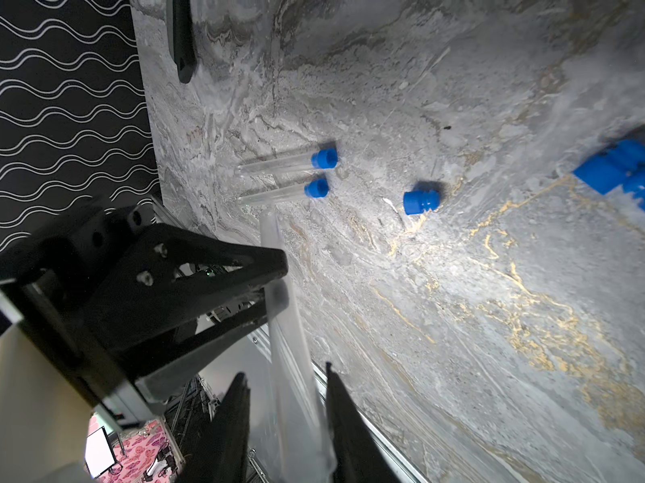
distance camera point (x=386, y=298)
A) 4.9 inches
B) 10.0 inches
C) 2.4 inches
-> B) 10.0 inches
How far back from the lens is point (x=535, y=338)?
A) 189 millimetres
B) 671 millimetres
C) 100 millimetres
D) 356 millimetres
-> A) 189 millimetres
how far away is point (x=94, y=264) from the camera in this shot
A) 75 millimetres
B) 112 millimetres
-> B) 112 millimetres
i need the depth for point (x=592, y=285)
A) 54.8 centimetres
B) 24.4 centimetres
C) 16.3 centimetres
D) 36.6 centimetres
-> C) 16.3 centimetres
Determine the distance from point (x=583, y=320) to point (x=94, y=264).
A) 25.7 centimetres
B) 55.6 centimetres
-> A) 25.7 centimetres
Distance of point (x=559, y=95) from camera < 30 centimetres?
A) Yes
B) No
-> A) Yes
